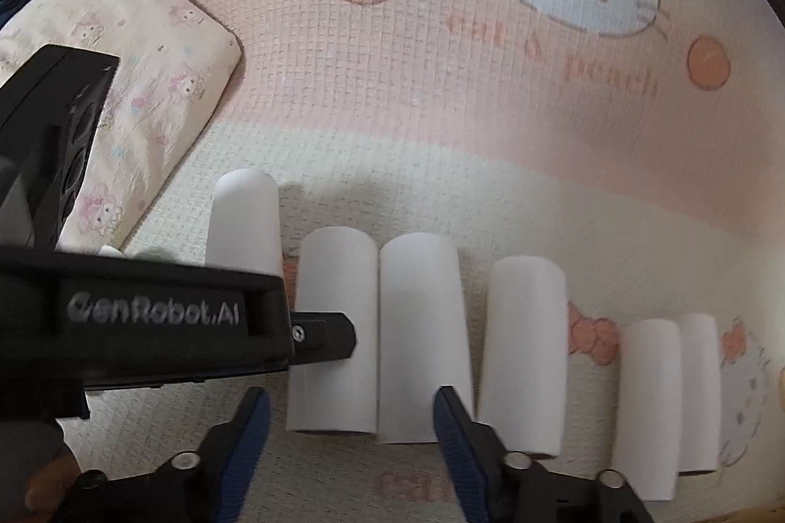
What does the white roll at (406, 309) measure across? No need to be exact.
=> about 0.04 meters
Give me the range from the camera to the cat-print bed cover at (581, 97). No need to be exact.
=> about 0.20 meters
The white roll at (406, 309) — depth? No need to be exact.
=> about 0.15 meters
